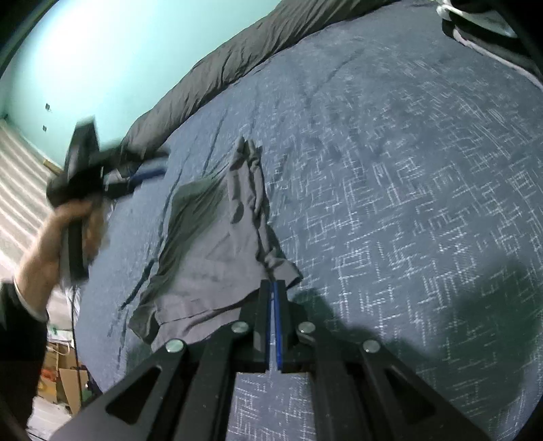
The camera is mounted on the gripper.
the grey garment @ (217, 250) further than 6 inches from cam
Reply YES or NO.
YES
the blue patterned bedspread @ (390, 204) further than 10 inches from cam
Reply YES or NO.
NO
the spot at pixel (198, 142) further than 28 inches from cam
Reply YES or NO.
NO
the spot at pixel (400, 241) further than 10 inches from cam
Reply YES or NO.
NO
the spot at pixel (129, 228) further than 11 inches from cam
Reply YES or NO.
YES
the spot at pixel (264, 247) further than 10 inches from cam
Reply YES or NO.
NO
